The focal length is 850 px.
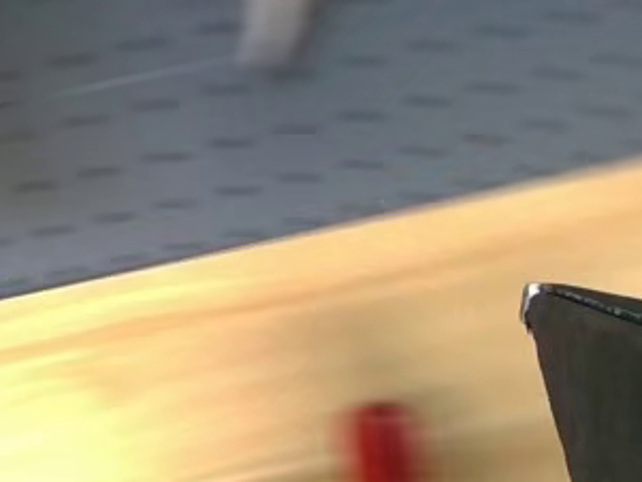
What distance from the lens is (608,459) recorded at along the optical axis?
9.4 cm

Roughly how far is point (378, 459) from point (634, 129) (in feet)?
0.553

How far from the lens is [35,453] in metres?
0.283

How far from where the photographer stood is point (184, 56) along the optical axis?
0.264 meters

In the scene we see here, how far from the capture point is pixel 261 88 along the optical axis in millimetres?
283

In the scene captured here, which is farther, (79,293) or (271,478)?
(79,293)

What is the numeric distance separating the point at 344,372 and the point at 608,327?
21.1 cm

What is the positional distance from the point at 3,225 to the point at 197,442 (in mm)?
108

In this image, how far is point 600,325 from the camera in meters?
0.096

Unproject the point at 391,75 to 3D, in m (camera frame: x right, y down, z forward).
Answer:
(0.023, -0.056, 0.294)

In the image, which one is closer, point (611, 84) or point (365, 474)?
point (365, 474)

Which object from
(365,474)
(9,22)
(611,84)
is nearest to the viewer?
(9,22)

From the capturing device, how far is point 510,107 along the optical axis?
1.053ft

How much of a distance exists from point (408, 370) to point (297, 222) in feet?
0.249

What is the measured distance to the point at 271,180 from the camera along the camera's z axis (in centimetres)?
31.8

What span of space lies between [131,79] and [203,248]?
91 millimetres

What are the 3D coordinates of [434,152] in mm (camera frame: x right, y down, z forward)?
(41, -33, 328)

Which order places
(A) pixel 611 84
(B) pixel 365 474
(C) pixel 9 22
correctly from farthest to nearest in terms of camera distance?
1. (A) pixel 611 84
2. (B) pixel 365 474
3. (C) pixel 9 22

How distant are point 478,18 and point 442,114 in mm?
41

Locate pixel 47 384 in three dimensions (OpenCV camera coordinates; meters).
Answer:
(-0.101, 0.054, 0.301)

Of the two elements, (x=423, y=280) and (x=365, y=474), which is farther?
(x=423, y=280)

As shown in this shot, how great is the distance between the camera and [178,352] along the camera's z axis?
30.9cm

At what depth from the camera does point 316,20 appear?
0.267 metres
